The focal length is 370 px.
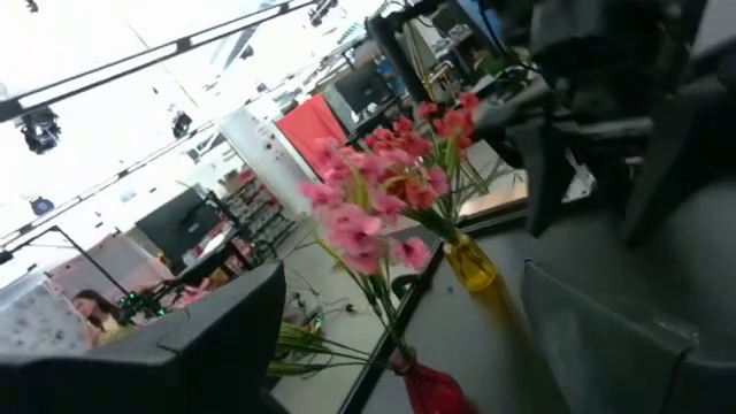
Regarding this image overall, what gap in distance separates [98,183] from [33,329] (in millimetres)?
1576

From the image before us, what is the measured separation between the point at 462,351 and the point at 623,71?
447 millimetres

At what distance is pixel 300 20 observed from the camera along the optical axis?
4.869 metres

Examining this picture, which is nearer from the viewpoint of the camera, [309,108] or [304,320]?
[304,320]

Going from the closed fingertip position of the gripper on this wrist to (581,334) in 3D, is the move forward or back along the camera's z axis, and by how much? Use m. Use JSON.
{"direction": "back", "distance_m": 0.030}

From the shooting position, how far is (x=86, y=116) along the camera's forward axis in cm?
384.9

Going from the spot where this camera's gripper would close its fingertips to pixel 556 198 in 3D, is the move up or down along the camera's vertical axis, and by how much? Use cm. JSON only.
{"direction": "up", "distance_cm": 2.7}

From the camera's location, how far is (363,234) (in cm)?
27.4

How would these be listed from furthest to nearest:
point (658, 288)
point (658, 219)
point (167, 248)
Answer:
point (167, 248)
point (658, 288)
point (658, 219)

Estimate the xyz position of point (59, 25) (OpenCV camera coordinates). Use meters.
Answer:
(-2.292, -1.356, 2.710)

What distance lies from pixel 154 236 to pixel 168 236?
10.7 cm

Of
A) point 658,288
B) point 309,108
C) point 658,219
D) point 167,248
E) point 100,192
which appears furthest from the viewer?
point 309,108

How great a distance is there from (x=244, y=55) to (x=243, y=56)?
0.021 meters

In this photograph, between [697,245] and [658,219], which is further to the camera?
[697,245]

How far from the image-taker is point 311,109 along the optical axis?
196.06 inches

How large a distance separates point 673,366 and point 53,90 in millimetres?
3095

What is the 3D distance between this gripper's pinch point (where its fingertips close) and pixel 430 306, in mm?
624

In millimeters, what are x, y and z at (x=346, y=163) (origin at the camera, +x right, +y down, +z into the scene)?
(-20, -38, 306)

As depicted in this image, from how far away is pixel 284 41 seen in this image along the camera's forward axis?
4.943 m

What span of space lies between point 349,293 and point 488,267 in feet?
8.274

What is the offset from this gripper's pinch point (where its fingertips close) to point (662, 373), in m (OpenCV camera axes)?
(0.038, 0.008, -0.049)

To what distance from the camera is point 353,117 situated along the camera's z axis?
4.330m

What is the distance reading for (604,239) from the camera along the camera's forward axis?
552 mm

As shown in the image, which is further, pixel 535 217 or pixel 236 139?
pixel 236 139

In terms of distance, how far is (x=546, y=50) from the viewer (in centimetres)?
21.3

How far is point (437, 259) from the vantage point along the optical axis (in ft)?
2.718

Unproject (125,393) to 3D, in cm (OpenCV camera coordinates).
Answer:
(-3.1, 2.3, 4.7)
